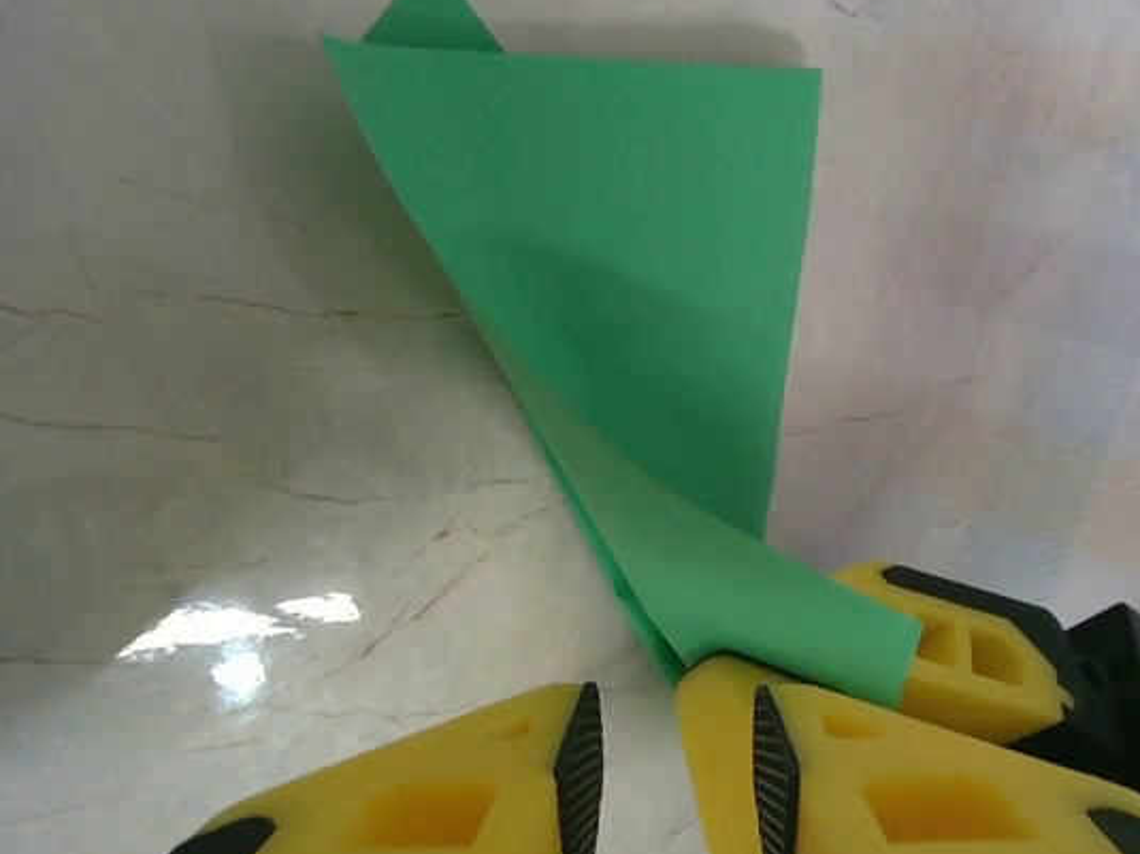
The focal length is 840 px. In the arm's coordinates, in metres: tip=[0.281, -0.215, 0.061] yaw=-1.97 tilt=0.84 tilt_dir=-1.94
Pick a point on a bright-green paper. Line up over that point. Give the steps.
Bright-green paper: at (612, 207)
Spot straight below the gripper: (444, 573)
Offset right in the picture ~ 0.031 m
Offset up in the picture ~ 0.048 m
Picture right, in the arm's axes = (cos(yaw), sin(yaw)) = (cos(-1.97), sin(-1.97)) = (-0.389, -0.921)
Picture up, in the arm's axes = (-sin(yaw), cos(yaw)) = (0.921, -0.389)
Move = offset right * picture right + offset up * picture up = 0.031 * (-0.389, -0.921) + 0.048 * (0.921, -0.389) = (0.032, -0.047) m
New position = tip + move = (0.281, -0.215) + (0.032, -0.047) = (0.313, -0.262) m
Distance to move = sqrt(0.032**2 + (-0.047)**2) = 0.057 m
Lined up already (within 0.02 m)? 0.057 >= 0.02, so no
